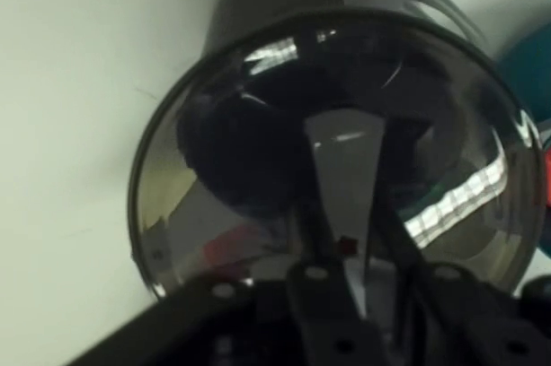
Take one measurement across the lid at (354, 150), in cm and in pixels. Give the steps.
True size ≈ 11.4 cm
Edge pixels: (136, 154), (538, 147)
Apparent size = sqrt((538 - 136)^2 + (154 - 147)^2) = 402 px
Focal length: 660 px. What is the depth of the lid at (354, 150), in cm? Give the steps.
Distance = focal length * true size / apparent size = 660 * 11.4 / 402 = 18.7 cm
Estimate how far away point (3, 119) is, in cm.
36.9
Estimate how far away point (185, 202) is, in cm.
19.8
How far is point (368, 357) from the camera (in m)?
0.096
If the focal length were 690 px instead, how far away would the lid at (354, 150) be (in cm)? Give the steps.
Distance = focal length * true size / apparent size = 690 * 11.4 / 402 = 19.6 cm
